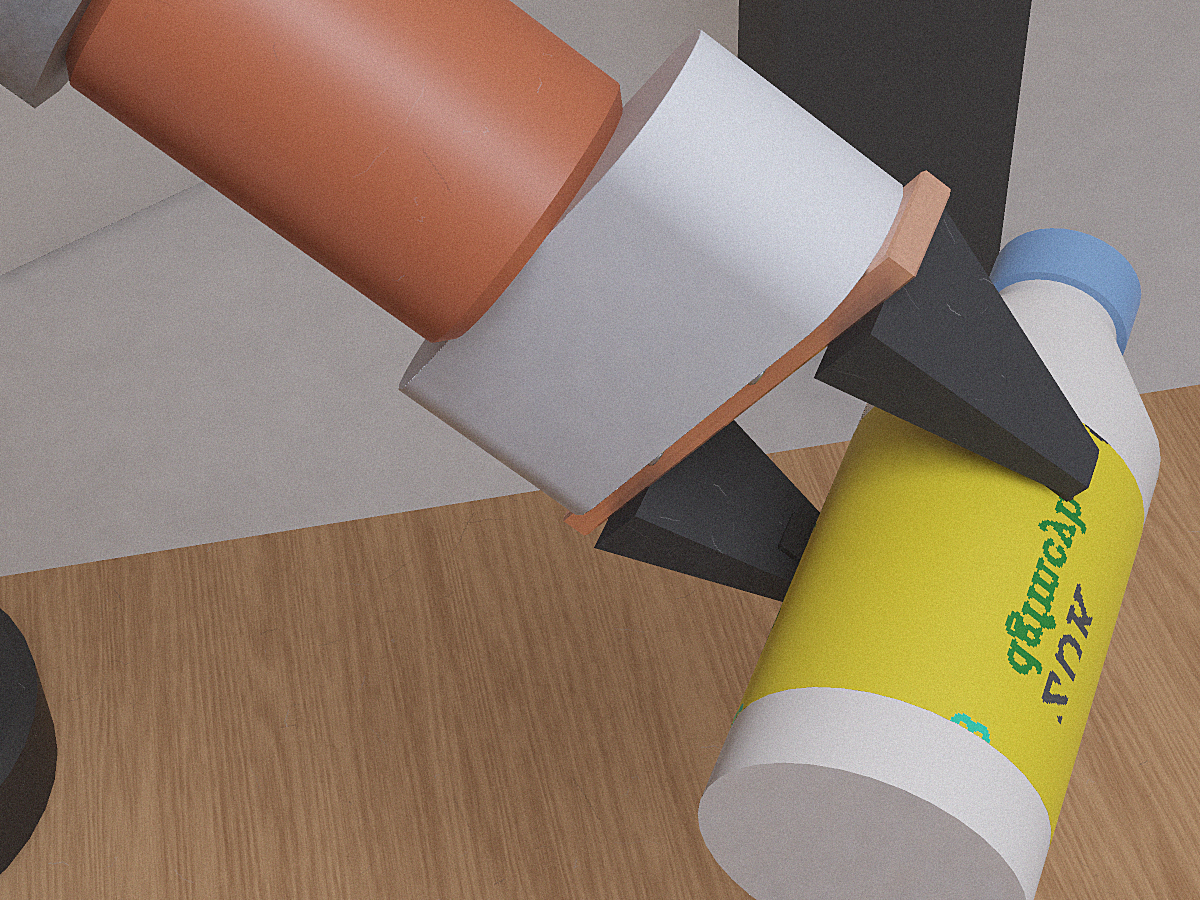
- Depth to the bottle at (945, 633), please. In centimeters, please. Return JSON.
- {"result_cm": 33.8}
- Is the distance from the camera to point (2, 646) greater than the distance to point (404, 491)? Return JSON.
- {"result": false}
- How far is point (138, 315) from me, looking through this camera in centimeters? Return JSON.
- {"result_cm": 187.8}
- Can you tell how far point (552, 114) is from the camera in centimeters? Return JSON.
- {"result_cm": 33.9}
- Looking at this photo, what's the depth of point (1, 775) in centimeters? Return JSON.
- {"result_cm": 54.9}
- Estimate the camera's range to point (31, 659). In centimeters, please. Return JSON.
- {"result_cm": 57.9}
